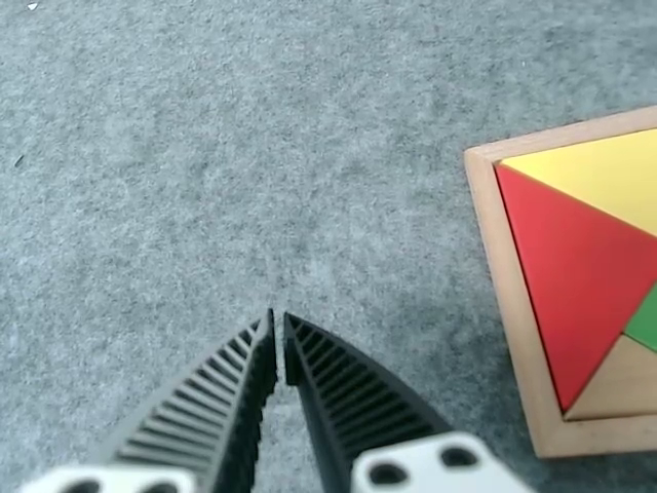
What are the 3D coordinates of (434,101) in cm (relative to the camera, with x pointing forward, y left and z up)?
(21.1, -4.9, 6.8)

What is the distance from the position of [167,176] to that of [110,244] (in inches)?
1.84

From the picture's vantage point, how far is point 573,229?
162 millimetres

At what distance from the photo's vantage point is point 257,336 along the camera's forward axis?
11.4cm

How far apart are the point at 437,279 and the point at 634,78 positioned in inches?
4.43

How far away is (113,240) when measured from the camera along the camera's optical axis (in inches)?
9.60

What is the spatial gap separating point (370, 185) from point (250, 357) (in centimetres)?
11.9

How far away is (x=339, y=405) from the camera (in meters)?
0.092

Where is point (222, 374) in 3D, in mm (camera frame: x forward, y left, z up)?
(100, 23, -27)

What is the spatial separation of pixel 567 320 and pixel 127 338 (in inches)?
7.22

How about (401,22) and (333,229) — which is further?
(401,22)

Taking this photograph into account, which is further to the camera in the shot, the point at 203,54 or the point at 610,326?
the point at 203,54

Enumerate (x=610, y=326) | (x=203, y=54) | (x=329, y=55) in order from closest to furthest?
(x=610, y=326) < (x=329, y=55) < (x=203, y=54)

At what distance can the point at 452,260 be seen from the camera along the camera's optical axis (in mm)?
180

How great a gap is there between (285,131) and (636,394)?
18.0 cm

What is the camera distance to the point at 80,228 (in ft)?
0.838

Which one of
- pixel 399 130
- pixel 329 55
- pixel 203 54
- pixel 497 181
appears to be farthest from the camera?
pixel 203 54

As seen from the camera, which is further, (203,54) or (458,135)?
(203,54)

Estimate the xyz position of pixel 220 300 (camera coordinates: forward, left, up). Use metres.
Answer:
(0.207, 0.048, -0.023)

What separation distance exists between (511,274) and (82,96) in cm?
28.6

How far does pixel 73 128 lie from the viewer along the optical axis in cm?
29.2

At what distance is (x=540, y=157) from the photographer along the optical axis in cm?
18.1

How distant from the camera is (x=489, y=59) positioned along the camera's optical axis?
0.691 feet
